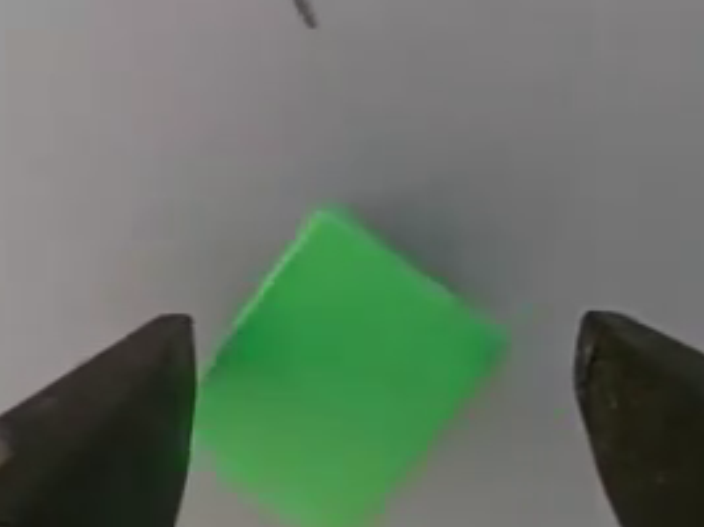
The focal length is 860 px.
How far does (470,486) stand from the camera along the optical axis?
132 mm

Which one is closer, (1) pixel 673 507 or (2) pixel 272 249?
(1) pixel 673 507

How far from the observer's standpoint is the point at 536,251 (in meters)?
0.124

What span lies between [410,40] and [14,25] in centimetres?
5.9

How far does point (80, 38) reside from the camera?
124 mm

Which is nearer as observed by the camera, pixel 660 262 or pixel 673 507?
pixel 673 507

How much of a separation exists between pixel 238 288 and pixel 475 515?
0.050 m

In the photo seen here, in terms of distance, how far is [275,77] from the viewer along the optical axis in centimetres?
12.3

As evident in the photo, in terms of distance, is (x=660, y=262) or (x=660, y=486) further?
(x=660, y=262)

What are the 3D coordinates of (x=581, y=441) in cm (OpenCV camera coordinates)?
(3.4, 2.6, 12.9)

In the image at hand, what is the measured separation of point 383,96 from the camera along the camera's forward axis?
0.122 meters

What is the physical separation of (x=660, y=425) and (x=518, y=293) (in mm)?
40

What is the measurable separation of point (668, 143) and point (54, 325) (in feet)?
0.314

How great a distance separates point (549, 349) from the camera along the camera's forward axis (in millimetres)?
127

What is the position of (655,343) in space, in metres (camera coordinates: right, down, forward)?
(0.034, 0.009, 0.097)

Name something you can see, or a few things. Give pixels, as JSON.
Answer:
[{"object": "small green cube", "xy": [344, 375]}]

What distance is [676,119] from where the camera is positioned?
0.119 m

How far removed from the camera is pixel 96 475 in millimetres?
73
